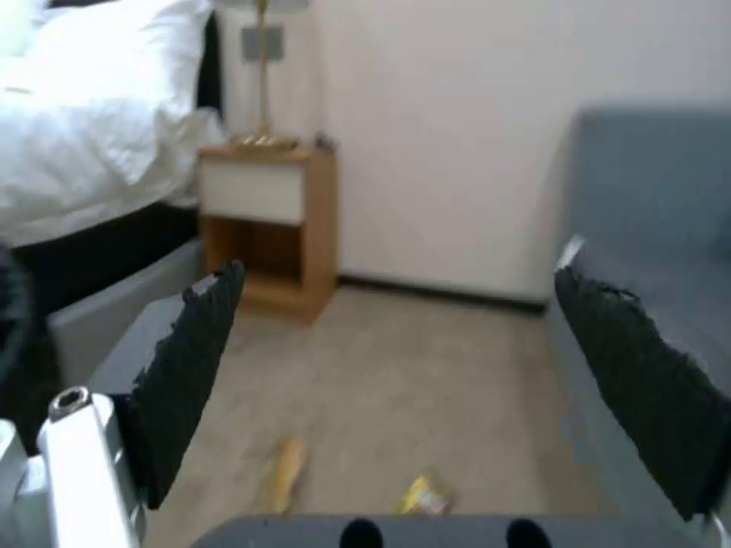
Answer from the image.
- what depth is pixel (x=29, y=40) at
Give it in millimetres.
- approx. 1423 millimetres
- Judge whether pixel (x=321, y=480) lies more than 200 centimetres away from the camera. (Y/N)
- N
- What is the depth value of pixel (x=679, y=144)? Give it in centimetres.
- approx. 103.3 centimetres
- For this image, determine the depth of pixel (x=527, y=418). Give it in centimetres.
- approx. 94.8 centimetres
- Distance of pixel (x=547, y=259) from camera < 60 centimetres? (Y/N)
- N
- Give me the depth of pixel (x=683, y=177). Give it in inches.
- approx. 40.9 inches
